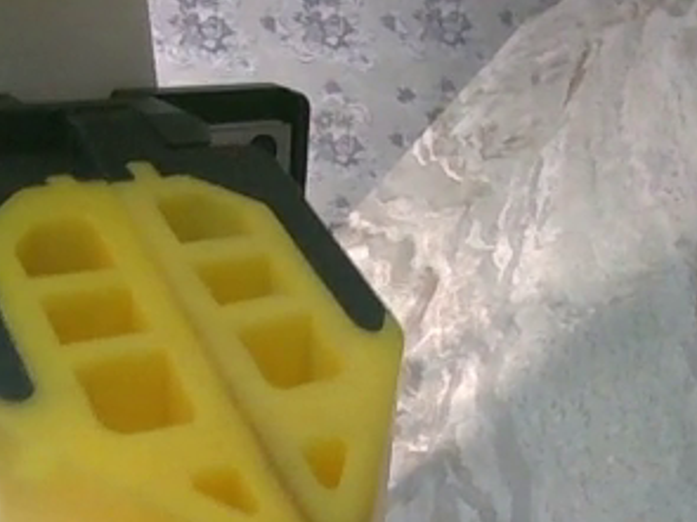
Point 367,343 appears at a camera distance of 106 mm.
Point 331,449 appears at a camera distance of 93 mm.
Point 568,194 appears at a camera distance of 486 mm.
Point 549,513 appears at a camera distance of 358 mm.
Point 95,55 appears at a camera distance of 138 mm.
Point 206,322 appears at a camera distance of 101 mm.
